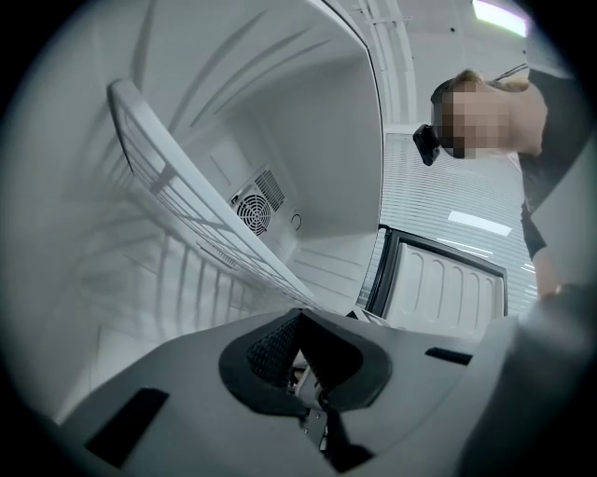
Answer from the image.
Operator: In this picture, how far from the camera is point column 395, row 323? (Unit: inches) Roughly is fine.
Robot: 9 inches
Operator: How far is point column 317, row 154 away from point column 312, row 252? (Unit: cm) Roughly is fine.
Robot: 24 centimeters
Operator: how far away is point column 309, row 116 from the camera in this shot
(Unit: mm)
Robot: 183 millimeters
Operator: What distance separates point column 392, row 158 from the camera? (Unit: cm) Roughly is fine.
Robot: 71 centimeters
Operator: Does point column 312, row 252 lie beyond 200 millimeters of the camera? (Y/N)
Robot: Y
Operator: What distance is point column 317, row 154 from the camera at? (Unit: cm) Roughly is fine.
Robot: 24 centimeters
